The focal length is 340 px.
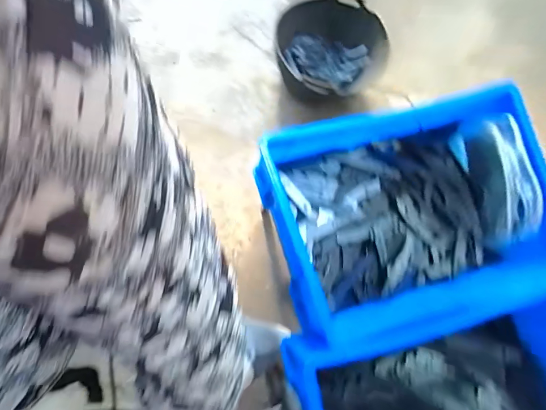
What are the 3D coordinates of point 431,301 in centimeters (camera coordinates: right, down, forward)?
(23.2, 14.4, 53.7)

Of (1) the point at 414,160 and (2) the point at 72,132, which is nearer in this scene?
(2) the point at 72,132

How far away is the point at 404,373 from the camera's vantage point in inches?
20.14

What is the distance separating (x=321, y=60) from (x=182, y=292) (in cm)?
137.8

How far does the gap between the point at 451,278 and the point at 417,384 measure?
0.569ft

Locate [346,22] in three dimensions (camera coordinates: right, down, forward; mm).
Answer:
(269, -689, 1309)

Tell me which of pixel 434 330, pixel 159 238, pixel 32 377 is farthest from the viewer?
pixel 434 330

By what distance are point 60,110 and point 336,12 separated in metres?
1.43

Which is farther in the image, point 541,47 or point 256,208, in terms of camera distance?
point 541,47

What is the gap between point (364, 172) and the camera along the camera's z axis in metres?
0.58

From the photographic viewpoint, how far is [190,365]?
0.18 m

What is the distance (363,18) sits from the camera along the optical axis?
128.6 centimetres

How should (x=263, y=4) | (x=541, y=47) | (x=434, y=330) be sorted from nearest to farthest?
(x=434, y=330) < (x=263, y=4) < (x=541, y=47)

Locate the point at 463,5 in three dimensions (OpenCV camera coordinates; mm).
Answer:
(840, -895, 1623)

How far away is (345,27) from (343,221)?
3.452 ft

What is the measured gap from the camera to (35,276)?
104 millimetres

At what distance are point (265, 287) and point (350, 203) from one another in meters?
0.81

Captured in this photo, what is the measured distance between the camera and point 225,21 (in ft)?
4.56

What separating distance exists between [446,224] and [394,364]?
0.786ft

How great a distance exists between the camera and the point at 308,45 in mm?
1372

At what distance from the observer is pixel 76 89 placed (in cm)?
7.8

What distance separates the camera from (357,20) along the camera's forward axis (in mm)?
1298

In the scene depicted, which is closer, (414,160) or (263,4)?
(414,160)
